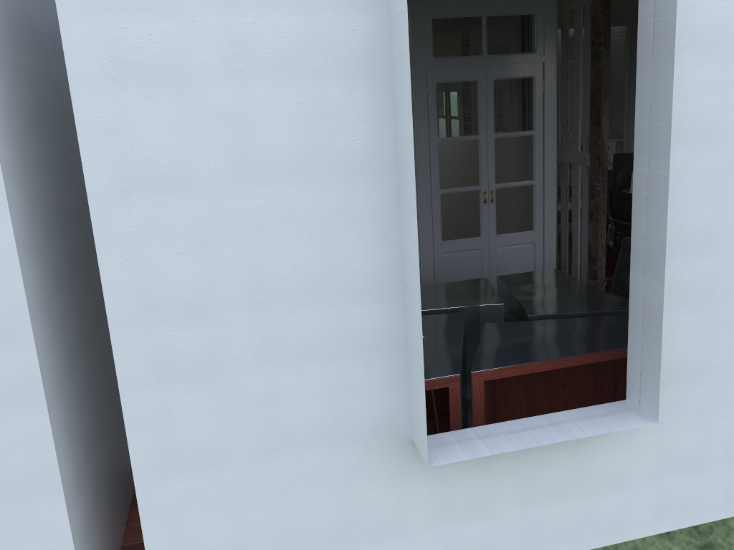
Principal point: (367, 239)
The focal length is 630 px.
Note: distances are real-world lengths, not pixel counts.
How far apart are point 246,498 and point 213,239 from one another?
3.30 feet

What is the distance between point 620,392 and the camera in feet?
12.3

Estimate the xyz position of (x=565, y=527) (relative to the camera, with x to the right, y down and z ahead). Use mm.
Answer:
(861, 1252, 2757)

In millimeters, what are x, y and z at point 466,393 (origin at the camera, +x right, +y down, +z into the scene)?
(595, 923, 3802)

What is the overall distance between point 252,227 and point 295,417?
74cm

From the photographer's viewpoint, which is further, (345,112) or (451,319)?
(451,319)

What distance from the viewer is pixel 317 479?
2.44 m

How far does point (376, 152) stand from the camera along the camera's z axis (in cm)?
223

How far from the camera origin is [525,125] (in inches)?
214

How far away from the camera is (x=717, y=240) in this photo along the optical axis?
8.61ft

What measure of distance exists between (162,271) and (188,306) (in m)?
0.15

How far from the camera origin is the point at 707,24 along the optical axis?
2.41 meters

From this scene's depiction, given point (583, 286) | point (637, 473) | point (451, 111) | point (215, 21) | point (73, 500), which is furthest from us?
point (451, 111)

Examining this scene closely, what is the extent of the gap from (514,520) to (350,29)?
6.87 feet

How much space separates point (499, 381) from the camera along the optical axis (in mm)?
3743

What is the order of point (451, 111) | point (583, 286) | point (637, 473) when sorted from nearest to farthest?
point (637, 473) → point (583, 286) → point (451, 111)

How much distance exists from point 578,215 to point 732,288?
10.3ft

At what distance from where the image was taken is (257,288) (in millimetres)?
2235

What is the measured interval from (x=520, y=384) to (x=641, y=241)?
1543mm

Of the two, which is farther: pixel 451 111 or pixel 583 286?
pixel 451 111

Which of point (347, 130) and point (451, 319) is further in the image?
point (451, 319)

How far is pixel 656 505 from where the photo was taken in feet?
9.34

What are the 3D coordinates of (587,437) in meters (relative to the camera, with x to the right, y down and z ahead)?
(0.93, 0.84, 2.69)
